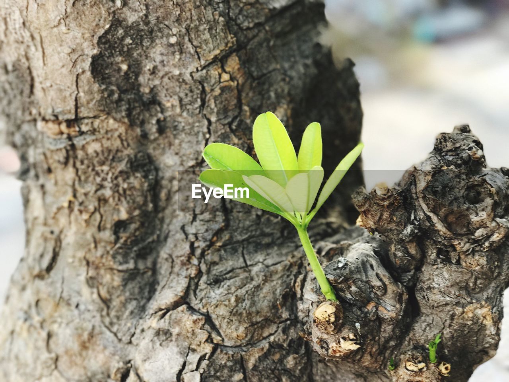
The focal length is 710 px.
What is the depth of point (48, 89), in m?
0.429
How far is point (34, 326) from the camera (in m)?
0.466
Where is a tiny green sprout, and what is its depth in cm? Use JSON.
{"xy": [280, 177], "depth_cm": 35.5}
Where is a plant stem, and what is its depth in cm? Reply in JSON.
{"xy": [316, 265], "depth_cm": 35.5}
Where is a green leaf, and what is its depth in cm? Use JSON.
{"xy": [236, 182], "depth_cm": 35.5}
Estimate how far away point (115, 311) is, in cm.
44.4
